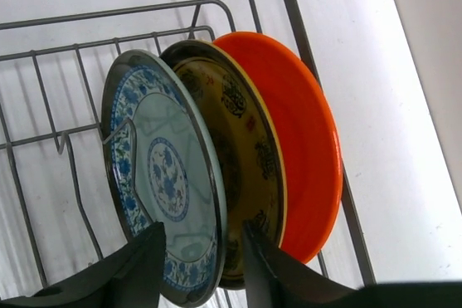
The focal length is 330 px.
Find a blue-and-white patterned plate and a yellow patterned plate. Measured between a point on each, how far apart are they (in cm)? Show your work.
Blue-and-white patterned plate: pixel (160, 157), depth ~ 20.1 cm
Yellow patterned plate: pixel (232, 107), depth ~ 17.9 cm
Offset in the image plane ~ 5.0 cm
Depth offset = 20.1 - 17.9 = 2.2 cm
Distance = sqrt(offset in the image plane**2 + depth offset**2) = sqrt(5.0**2 + 2.2**2) = 5.5 cm
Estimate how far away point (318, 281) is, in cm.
7.9
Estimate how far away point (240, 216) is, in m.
0.196
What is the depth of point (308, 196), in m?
0.166
